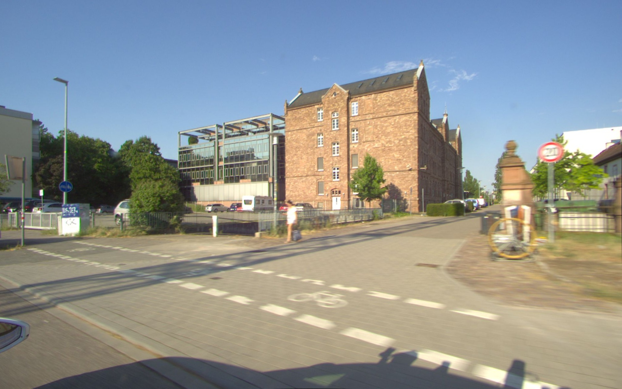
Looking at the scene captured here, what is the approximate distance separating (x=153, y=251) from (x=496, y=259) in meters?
10.5

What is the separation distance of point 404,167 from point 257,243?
35629 mm

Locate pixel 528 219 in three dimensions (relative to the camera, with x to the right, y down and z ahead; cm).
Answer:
(647, 54, 947)

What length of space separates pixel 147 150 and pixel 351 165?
44102 millimetres

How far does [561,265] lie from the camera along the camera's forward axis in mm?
7285

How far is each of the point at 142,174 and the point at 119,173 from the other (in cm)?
546

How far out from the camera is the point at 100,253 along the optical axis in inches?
419

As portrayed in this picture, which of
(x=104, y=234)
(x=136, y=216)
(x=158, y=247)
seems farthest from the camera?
(x=136, y=216)

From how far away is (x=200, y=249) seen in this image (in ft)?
37.1

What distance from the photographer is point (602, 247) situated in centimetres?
869

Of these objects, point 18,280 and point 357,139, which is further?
point 357,139

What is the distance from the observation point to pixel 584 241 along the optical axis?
956 cm

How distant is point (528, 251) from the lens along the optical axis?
7.95 metres

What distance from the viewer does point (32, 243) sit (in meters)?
13.6

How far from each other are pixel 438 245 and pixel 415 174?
34003 mm

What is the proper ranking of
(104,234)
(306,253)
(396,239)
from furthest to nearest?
(104,234), (396,239), (306,253)

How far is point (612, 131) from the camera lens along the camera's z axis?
54105 mm

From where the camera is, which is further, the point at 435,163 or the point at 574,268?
the point at 435,163

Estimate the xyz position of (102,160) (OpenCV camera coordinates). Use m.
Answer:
(-37.63, -6.97, 57.34)

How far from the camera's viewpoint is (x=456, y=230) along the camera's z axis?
16.9 m

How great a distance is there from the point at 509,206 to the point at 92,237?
60.4ft

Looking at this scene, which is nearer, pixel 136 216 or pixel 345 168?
pixel 136 216

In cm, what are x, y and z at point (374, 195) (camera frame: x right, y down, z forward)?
(754, -58, 3841)
